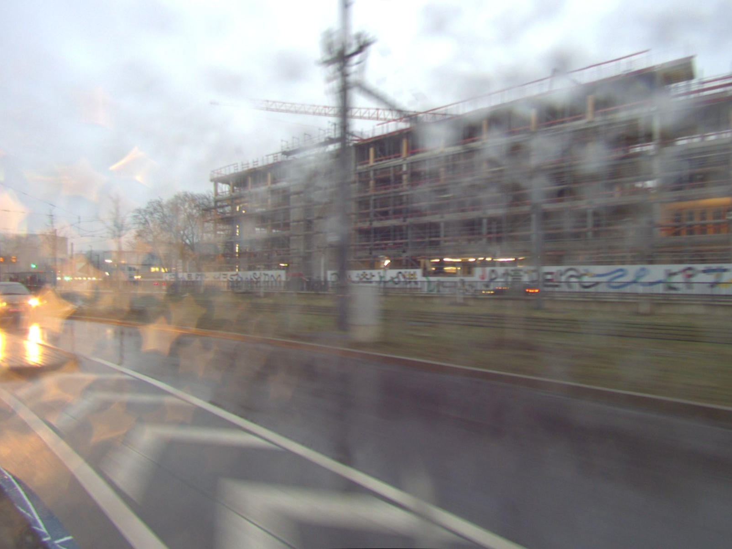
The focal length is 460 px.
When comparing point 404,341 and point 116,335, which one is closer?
point 404,341

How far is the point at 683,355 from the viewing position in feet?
28.0

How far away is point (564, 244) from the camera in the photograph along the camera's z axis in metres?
42.9

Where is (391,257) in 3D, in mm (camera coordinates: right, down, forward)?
(3177, -1972, 54596)

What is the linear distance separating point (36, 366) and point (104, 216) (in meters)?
16.5

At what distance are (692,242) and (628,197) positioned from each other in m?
6.23

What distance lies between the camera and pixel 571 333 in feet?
42.6

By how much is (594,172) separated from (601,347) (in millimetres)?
39073

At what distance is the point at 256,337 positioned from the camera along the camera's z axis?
1076 centimetres

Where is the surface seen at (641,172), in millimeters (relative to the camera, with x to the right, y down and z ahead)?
(27038, -9716, 43540)

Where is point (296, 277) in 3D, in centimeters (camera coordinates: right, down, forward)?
(-1041, 43, 6910)

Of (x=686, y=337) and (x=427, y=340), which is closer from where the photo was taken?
(x=427, y=340)

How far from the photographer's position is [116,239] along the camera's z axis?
22518 mm

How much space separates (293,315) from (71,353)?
38.4ft

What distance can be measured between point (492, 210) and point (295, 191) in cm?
3060

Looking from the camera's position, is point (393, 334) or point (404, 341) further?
point (393, 334)

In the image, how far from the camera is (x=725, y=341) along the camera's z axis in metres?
11.1

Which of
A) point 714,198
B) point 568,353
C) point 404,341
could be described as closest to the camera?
point 568,353

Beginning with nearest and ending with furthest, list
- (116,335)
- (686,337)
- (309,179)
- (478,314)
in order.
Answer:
(686,337)
(478,314)
(116,335)
(309,179)

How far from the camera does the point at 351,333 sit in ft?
36.6

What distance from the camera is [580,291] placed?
116 feet

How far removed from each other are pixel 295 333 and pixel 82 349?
4.50m

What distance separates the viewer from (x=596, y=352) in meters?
8.54
